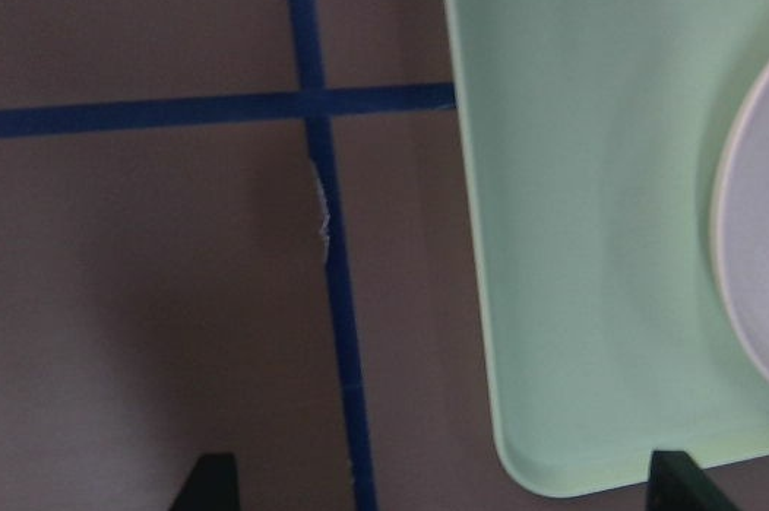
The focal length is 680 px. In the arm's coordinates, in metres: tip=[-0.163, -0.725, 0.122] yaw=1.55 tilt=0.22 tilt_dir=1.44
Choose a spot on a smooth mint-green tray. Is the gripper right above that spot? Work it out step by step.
Smooth mint-green tray: pixel (605, 69)
Where the gripper would land: (358, 328)
Error right in the picture ≈ 0.102 m
Error up in the picture ≈ 0.101 m
Picture right, in the arm's axes = (cos(yaw), sin(yaw)) = (cos(1.55), sin(1.55)) = (0.021, 1.000)
Picture up, in the arm's axes = (-sin(yaw), cos(yaw)) = (-1.000, 0.021)
Move = error right × picture right + error up × picture up = 0.102 × (0.021, 1.000) + 0.101 × (-1.000, 0.021) = (-0.099, 0.104) m
Goal = tip + move = (-0.163, -0.725) + (-0.099, 0.104) = (-0.262, -0.621) m
Length of the move = √((-0.099)² + 0.104²) = 0.144 m
Lined up (within 0.02 m)? 0.144 ≥ 0.02, so no
